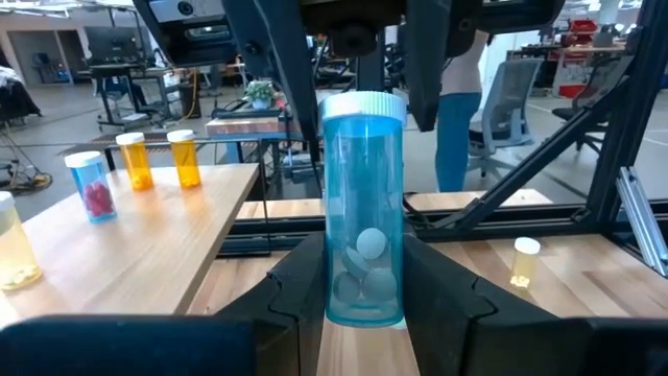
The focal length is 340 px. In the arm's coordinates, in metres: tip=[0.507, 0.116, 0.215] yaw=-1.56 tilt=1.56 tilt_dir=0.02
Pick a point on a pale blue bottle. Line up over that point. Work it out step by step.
Pale blue bottle: pixel (362, 210)
Spot straight below the gripper: (367, 249)
Offset right in the image ≈ -0.001 m
Offset up in the image ≈ -0.014 m (measured in the arm's xy plane; from this camera angle, the point appears above the landing spot)
Image right, in the arm's axes = (cos(yaw), sin(yaw)) = (cos(-1.56), sin(-1.56)) = (0.011, -1.000)
Image up, in the arm's axes = (-sin(yaw), cos(yaw)) = (1.000, 0.011)
Move = offset right × image right + offset up × image up = -0.001 × (0.011, -1.000) + (-0.014) × (1.000, 0.011) = (-0.014, 0.001) m
Target = tip + move = (0.507, 0.116) + (-0.014, 0.001) = (0.493, 0.117) m
Length of the move = √((-0.014)² + 0.001²) = 0.014 m
Lined up to begin with (within 0.02 m)? 0.014 < 0.02, so yes
